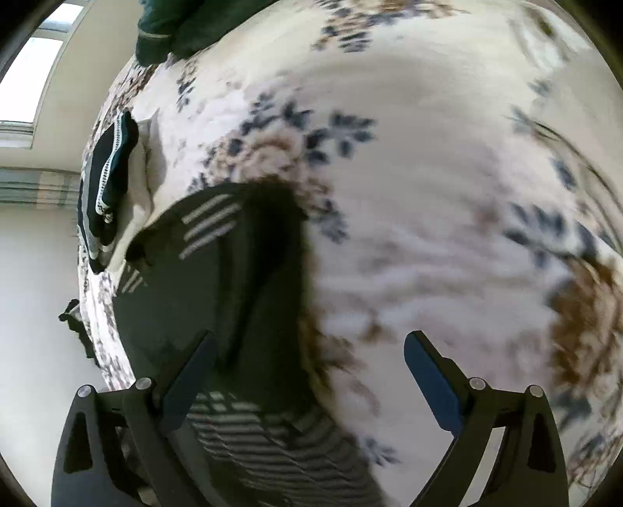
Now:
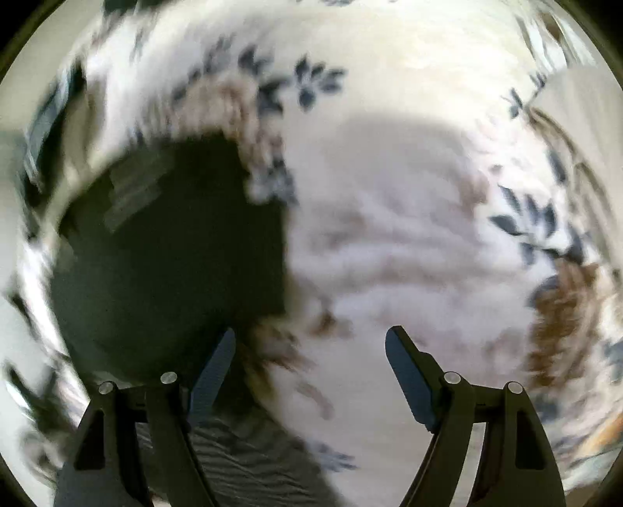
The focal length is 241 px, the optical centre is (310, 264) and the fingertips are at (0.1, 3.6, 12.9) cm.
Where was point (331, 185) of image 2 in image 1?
[372, 219]
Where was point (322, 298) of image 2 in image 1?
[371, 310]
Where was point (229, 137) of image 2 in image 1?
[285, 181]
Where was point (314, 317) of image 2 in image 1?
[365, 327]
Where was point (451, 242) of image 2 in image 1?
[470, 258]
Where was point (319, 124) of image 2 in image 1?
[358, 168]
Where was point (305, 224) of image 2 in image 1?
[354, 251]
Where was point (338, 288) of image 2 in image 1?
[382, 302]
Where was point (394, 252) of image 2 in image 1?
[424, 270]
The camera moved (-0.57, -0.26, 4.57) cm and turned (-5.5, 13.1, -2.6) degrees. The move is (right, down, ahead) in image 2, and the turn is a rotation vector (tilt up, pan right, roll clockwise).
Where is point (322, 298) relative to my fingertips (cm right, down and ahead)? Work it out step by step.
In image 1: (371, 310)
Lens distortion: too large to triangulate
Estimated depth ≈ 17.1 cm
Right of the camera = (x - centre x) · depth / focal length = (322 - 310) · 17.1 / 241 = 0.9 cm
Down from the camera = (y - centre y) · depth / focal length = (298 - 264) · 17.1 / 241 = 2.4 cm
From the fingertips = (right, down, depth) - fingertips = (0.9, 2.4, 17.1) - (0.1, 3.6, 12.9) = (0.8, -1.2, 4.2) cm
Is that point where the fingertips would close? no
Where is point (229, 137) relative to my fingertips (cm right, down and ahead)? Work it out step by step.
In image 1: (285, 181)
Lens distortion: too large to triangulate
Estimated depth ≈ 17.5 cm
Right of the camera ≈ -6.8 cm
Down from the camera ≈ -10.8 cm
From the fingertips = (right, down, depth) - fingertips = (-6.8, -10.8, 17.5) - (0.1, 3.6, 12.9) = (-6.9, -14.4, 4.6) cm
Is that point where the fingertips would close? no
